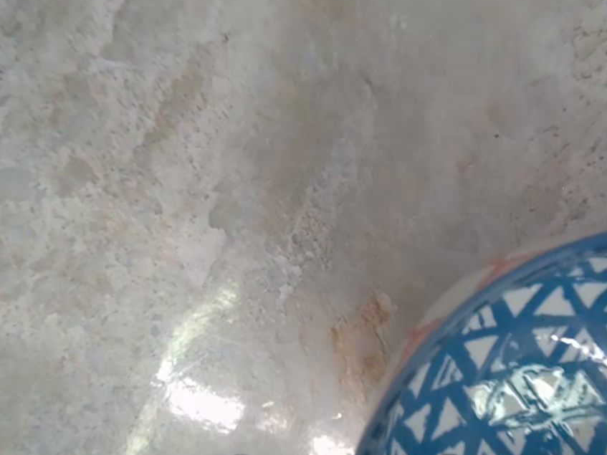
the surface at (12, 281) camera range = 0.146 meters
true distance the surface at (248, 300) to the surface at (563, 46) = 0.112 meters
Euclidean distance the surface at (12, 281) to the surface at (72, 151) = 0.040 meters
the surface at (314, 39) depth (from camera) = 0.128 meters
viewer distance to the surface at (123, 453) = 0.156 meters
camera depth of the surface at (72, 151) = 0.138 meters
dist the surface at (12, 168) to the surface at (314, 39) = 0.090 meters
